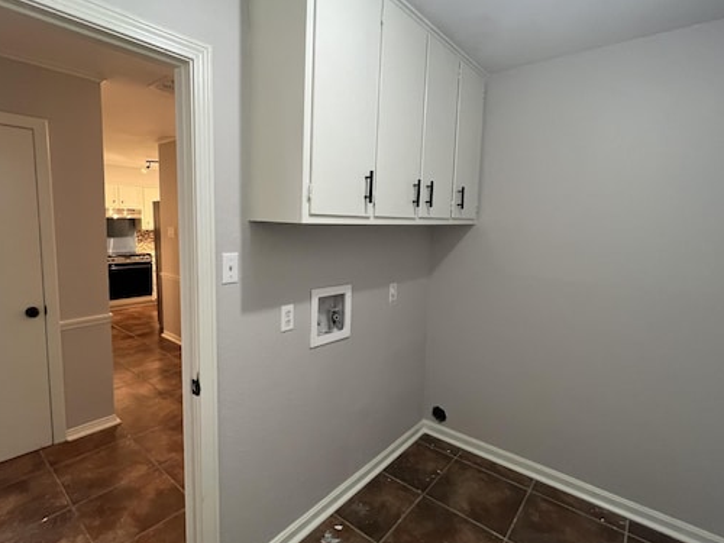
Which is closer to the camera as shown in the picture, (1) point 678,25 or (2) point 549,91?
(1) point 678,25

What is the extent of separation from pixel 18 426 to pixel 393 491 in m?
2.41

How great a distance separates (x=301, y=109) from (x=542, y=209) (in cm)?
163

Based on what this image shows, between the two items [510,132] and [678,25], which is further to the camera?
[510,132]

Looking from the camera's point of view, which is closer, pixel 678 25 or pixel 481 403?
pixel 678 25

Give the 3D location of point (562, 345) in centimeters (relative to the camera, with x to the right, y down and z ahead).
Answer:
(117, 43, 223)

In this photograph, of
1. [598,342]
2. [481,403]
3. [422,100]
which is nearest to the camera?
[422,100]

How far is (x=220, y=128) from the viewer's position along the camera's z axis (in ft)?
4.22

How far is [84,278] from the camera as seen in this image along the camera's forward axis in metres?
2.45

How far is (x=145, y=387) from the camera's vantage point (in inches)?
131

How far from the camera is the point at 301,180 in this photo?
1238 mm

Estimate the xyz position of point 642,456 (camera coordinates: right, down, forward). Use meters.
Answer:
(1.48, 0.98, 2.06)

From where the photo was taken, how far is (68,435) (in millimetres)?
2485

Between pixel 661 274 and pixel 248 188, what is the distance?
2044 millimetres

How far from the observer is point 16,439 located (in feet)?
7.43

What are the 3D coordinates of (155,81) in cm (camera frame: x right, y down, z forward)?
(-143, -131, 242)

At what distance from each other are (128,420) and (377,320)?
2153 mm

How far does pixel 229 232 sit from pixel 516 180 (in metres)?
1.77

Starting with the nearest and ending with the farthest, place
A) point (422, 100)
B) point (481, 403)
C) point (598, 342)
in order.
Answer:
point (422, 100), point (598, 342), point (481, 403)

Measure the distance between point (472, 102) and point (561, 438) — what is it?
6.80 ft

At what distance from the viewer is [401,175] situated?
1.68 metres

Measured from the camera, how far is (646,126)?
1.91 metres

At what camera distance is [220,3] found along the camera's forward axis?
49.7 inches
